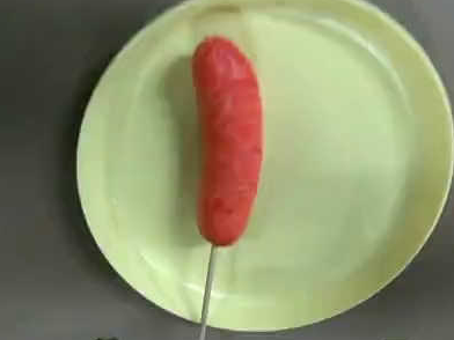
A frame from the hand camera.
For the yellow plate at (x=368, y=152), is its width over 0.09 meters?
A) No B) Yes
B
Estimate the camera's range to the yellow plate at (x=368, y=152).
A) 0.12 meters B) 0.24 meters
B
